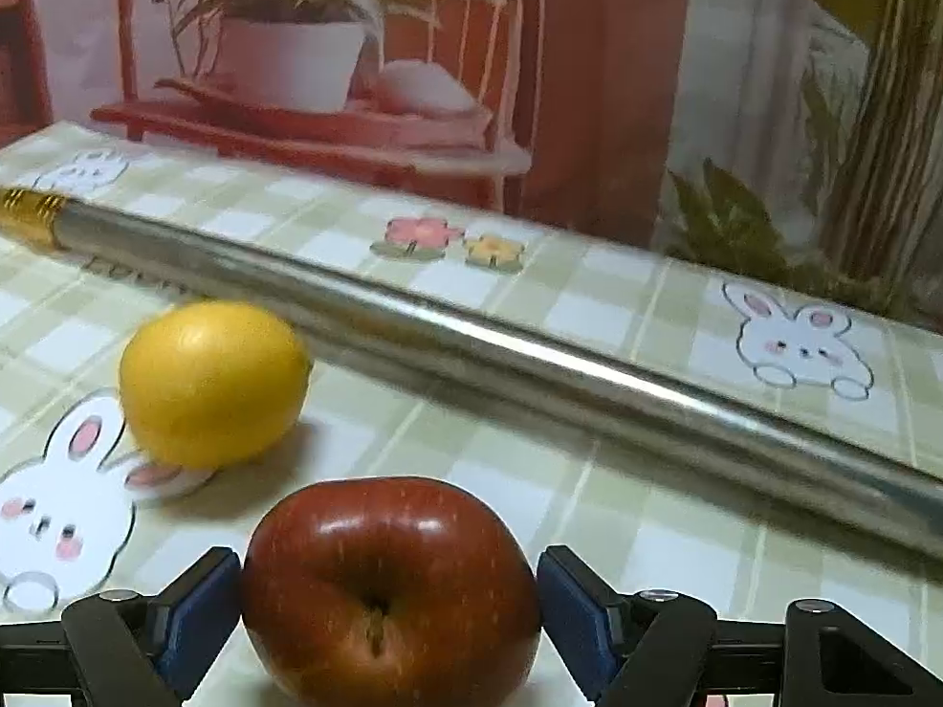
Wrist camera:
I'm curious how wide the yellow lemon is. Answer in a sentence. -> It measures about 0.062 m.
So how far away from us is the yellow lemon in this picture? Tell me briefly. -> Around 0.211 m.
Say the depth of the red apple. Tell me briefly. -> 0.127 m, roughly.
